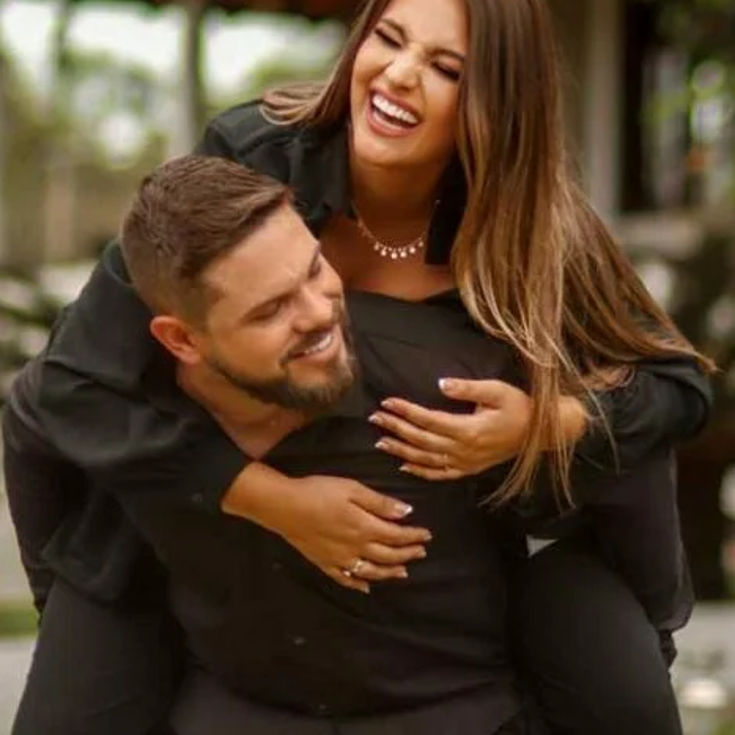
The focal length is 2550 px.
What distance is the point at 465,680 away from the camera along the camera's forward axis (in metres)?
3.12

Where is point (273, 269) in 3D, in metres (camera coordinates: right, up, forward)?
(-0.10, 0.11, 2.82)

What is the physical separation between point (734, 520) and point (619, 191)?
480 cm

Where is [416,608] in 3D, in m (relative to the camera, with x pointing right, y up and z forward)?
(0.06, -0.29, 3.06)

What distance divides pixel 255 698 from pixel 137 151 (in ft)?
145

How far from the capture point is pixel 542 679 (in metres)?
3.17

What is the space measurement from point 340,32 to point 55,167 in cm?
1869

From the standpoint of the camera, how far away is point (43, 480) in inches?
123

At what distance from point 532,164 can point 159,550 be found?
0.64 metres

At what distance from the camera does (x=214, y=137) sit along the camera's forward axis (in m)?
3.20

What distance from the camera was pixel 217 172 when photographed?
2.91 m

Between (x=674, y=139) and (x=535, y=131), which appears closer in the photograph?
(x=535, y=131)

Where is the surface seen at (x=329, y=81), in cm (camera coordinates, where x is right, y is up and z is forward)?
(-5, 36, 318)

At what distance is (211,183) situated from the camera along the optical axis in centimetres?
288

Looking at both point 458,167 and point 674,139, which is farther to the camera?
point 674,139

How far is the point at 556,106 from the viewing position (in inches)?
122

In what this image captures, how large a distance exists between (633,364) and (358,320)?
344 mm

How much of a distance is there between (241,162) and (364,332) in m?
0.26

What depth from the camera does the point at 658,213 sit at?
16820 millimetres

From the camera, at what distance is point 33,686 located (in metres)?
3.14

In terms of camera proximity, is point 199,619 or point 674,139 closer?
point 199,619
